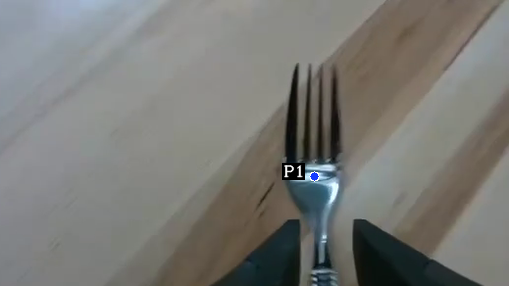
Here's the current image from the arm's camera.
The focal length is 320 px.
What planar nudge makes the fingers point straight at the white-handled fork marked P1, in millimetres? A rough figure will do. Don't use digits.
Left: five millimetres / up: thirteen millimetres.
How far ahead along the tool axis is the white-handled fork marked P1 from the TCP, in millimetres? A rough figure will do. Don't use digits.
Twenty-three millimetres.
